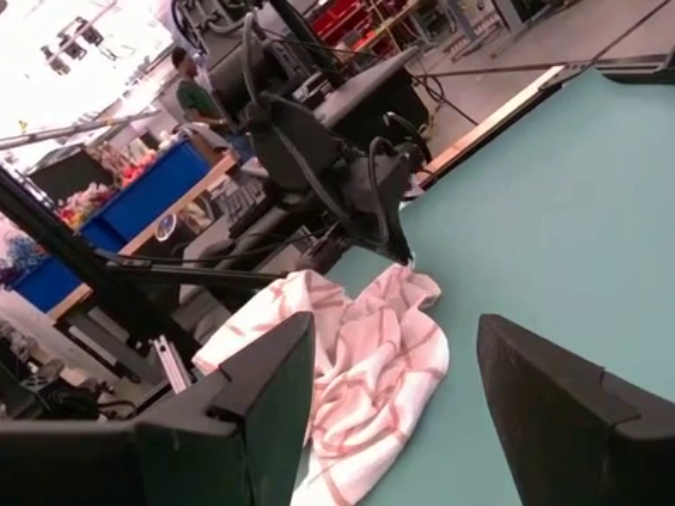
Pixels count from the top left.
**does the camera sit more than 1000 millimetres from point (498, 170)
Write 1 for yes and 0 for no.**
0

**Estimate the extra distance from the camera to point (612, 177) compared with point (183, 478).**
394 millimetres more distance.

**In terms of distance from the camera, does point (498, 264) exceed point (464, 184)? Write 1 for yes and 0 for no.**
0

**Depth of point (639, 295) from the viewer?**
Roughly 315 millimetres.

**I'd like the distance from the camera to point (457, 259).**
495 millimetres from the camera.

